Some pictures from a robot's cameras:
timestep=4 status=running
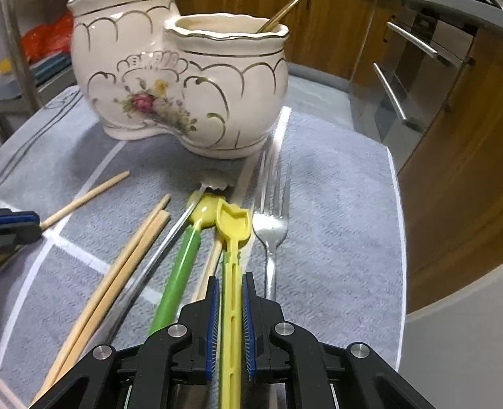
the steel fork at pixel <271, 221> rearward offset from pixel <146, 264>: 1.1 in.
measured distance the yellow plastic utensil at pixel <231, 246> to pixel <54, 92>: 22.6 in.
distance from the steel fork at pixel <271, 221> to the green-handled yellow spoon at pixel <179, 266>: 2.5 in.
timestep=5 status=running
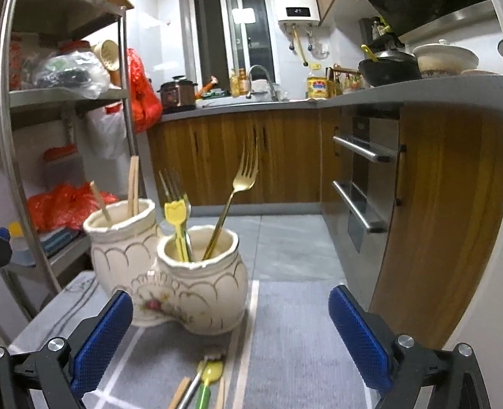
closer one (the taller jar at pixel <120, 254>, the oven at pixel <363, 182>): The taller jar.
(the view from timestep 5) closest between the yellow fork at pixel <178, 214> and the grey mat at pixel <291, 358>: The grey mat.
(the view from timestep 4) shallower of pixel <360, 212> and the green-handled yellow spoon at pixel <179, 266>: The green-handled yellow spoon at pixel <179, 266>.
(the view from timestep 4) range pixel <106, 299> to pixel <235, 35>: 6.3 in.
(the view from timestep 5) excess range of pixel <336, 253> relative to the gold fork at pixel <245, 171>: 38.7 in.
